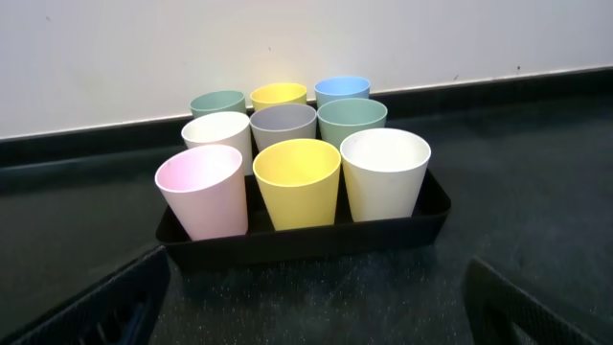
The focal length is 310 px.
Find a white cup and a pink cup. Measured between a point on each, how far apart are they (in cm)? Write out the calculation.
White cup: at (386, 172), depth: about 24.2 cm
Pink cup: at (203, 190), depth: about 24.9 cm
Difference across the image: about 14.5 cm
Depth difference = 24.9 - 24.2 = 0.7 cm
Straight-line distance = sqrt(difference across the image^2 + depth difference^2) = sqrt(14.5^2 + 0.7^2) = 14.5 cm
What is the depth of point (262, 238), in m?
0.266
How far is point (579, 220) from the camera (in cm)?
29.4
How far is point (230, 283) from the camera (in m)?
0.276
